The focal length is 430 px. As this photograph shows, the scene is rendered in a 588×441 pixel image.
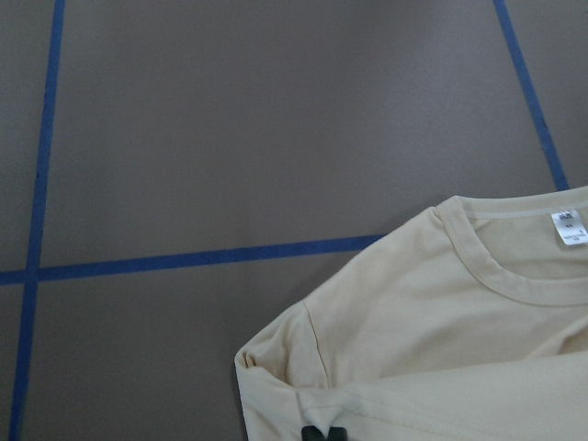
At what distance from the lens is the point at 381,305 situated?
0.300 m

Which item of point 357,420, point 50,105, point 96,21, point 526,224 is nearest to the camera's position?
point 357,420

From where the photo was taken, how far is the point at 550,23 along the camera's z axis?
0.369 metres

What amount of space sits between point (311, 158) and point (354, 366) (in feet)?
0.516

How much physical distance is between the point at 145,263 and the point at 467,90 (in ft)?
0.948

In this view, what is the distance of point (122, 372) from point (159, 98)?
8.50 inches

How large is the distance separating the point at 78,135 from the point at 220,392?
0.233 metres

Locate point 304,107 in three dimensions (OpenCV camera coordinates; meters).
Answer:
(0.008, -0.094, 0.350)

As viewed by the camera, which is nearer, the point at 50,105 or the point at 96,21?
the point at 50,105

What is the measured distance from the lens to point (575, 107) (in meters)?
0.343

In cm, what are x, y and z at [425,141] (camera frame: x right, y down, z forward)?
(10.4, -6.4, 33.7)

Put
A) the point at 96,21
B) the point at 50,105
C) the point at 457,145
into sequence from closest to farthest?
the point at 457,145
the point at 50,105
the point at 96,21

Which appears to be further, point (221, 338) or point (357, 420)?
point (221, 338)

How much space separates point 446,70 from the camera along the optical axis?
357mm

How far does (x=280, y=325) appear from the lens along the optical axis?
0.954 feet

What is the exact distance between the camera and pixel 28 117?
0.355 m

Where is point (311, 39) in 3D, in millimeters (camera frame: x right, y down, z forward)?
(15, -159, 370)

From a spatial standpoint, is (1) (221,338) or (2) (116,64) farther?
(2) (116,64)

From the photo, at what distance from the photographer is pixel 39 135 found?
34.9cm

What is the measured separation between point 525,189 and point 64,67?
0.392m

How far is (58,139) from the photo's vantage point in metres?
0.348

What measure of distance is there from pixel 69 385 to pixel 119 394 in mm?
36

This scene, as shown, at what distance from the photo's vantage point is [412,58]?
361mm
